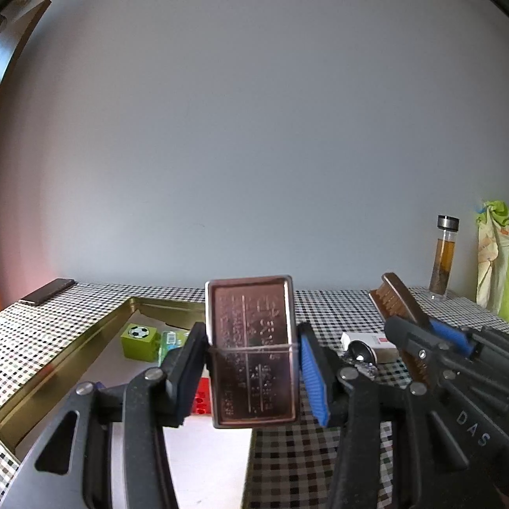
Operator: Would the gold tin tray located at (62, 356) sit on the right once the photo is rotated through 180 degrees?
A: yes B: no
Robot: A
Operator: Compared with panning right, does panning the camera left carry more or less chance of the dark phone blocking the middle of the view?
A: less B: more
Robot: B
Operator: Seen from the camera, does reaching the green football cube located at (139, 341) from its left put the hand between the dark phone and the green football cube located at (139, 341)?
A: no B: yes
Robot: B
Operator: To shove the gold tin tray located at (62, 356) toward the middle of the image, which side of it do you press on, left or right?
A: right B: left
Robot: B
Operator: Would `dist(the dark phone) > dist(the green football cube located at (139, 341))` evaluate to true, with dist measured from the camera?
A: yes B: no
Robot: A
